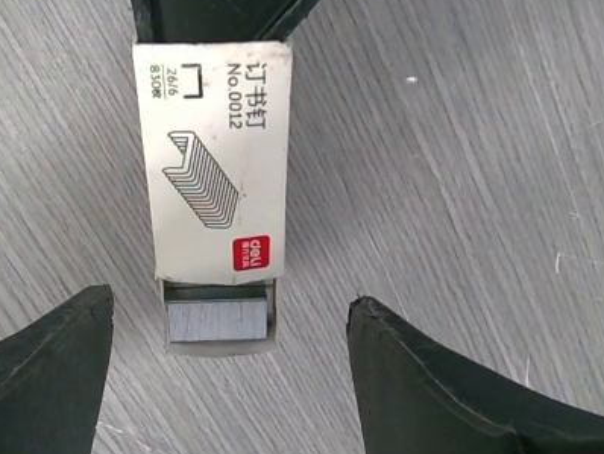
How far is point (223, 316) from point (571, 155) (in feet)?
0.516

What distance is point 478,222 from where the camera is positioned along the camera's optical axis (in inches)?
9.04

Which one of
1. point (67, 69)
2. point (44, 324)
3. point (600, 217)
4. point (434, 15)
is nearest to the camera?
point (44, 324)

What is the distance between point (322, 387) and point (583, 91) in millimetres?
146

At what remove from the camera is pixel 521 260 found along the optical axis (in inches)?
9.39

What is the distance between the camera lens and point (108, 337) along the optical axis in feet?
0.463

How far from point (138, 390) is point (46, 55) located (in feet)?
0.396

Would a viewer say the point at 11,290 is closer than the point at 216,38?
No

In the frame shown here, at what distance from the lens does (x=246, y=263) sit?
133 mm

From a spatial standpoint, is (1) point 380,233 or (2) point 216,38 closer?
(2) point 216,38

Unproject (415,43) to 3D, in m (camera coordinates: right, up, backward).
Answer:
(0.038, 0.062, -0.206)

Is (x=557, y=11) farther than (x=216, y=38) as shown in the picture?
Yes

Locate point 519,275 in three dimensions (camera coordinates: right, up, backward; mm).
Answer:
(84, -19, -240)

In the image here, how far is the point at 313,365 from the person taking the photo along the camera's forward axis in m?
0.228

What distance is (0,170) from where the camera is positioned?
0.182 meters

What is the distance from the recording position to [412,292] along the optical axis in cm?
23.0

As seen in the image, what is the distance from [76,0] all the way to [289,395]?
158mm

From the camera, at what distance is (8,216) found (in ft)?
0.610

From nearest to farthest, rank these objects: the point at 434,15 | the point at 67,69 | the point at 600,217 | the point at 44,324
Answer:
the point at 44,324 < the point at 67,69 < the point at 434,15 < the point at 600,217

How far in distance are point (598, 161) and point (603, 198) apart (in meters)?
0.015

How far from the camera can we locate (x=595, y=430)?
2.65 inches

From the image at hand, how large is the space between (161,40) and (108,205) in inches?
3.67

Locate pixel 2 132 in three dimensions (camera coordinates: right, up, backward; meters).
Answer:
(-0.095, 0.030, -0.179)
